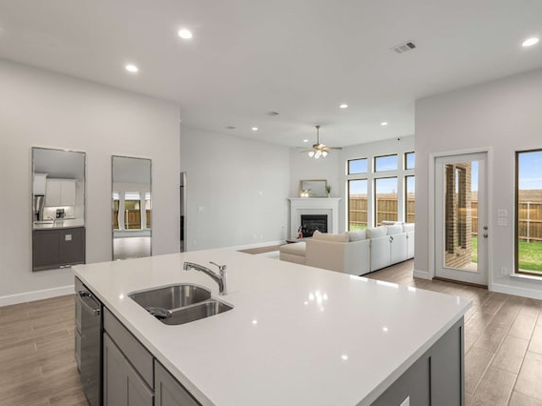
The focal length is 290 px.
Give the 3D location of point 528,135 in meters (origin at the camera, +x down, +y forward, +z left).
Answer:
(-0.94, 3.89, -3.59)

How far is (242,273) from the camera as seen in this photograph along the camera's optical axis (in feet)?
6.38

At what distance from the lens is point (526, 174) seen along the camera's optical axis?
397cm

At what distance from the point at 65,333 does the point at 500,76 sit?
6.35m

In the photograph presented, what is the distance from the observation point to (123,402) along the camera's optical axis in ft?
4.33

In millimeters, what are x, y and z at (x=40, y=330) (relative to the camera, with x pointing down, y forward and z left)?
(1337, 3108, 2414)

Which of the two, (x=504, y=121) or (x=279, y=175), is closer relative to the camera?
(x=504, y=121)

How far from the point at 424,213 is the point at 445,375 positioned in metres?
4.22

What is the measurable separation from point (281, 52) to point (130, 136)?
111 inches

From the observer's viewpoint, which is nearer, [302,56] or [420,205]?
[302,56]

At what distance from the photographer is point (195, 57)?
3.67 meters

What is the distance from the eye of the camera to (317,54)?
3.53 m

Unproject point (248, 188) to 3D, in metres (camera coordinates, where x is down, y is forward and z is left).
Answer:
(-0.43, 8.36, 0.64)

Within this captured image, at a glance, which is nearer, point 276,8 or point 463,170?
point 276,8

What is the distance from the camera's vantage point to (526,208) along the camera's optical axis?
13.0 feet

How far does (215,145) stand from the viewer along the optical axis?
24.9 feet

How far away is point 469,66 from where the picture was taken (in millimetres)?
3752

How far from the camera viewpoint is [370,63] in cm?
373

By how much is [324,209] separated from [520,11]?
6.89 metres

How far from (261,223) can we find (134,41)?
19.9ft

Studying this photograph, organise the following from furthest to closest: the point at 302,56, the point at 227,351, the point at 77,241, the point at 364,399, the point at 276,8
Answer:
the point at 77,241 → the point at 302,56 → the point at 276,8 → the point at 227,351 → the point at 364,399

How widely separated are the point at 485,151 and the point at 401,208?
3.89m

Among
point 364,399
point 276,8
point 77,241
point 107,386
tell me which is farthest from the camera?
point 77,241
